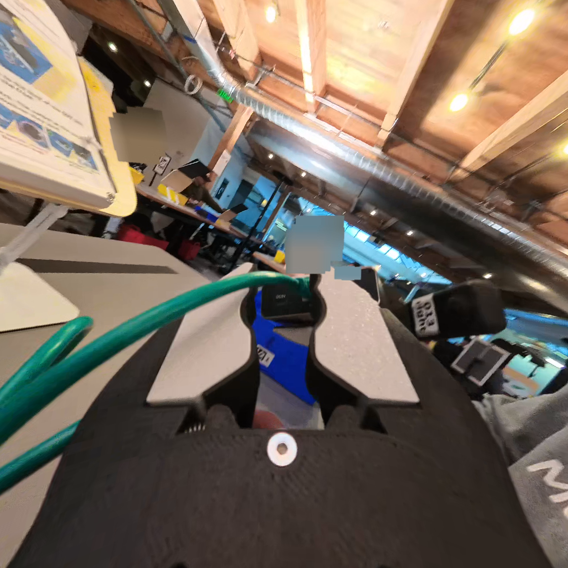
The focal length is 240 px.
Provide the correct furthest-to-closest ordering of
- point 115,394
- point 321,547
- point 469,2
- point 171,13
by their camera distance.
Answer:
point 171,13, point 469,2, point 115,394, point 321,547

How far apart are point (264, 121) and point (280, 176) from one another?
1620mm

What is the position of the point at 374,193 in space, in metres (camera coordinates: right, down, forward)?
(1.577, -1.571, 4.157)

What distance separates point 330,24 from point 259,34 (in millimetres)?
1328

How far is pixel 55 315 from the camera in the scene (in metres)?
0.320

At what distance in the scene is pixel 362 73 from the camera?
315.4cm

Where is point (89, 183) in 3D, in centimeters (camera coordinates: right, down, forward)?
(-24.9, -12.9, 30.5)

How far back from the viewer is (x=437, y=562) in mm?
36

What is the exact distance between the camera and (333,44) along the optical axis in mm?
3011

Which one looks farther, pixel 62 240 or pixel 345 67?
pixel 345 67

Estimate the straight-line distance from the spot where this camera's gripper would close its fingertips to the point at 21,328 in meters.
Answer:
0.339

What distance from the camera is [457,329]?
0.203 m

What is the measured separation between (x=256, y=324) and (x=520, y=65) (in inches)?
135.22

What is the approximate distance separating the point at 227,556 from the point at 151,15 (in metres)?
6.438

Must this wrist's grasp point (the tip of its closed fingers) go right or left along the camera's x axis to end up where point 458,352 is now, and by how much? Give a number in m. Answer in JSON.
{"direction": "right", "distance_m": 1.538}

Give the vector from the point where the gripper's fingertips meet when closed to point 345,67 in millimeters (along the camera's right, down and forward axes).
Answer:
(833, -2904, 3063)

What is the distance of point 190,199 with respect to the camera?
323.8 centimetres

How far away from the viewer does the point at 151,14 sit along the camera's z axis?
3995mm

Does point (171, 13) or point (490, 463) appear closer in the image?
point (490, 463)

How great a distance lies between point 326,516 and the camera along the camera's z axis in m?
0.041

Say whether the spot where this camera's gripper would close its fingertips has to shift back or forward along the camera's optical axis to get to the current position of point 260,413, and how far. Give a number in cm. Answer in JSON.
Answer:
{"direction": "forward", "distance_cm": 21.5}

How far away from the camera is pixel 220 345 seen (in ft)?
0.252

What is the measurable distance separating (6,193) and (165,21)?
4200 mm

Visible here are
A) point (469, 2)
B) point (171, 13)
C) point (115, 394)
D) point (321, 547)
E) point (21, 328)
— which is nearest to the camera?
point (321, 547)

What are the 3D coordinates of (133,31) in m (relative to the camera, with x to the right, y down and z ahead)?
(-2.846, -4.777, 4.509)

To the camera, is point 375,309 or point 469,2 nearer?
point 375,309

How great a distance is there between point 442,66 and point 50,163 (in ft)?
12.052
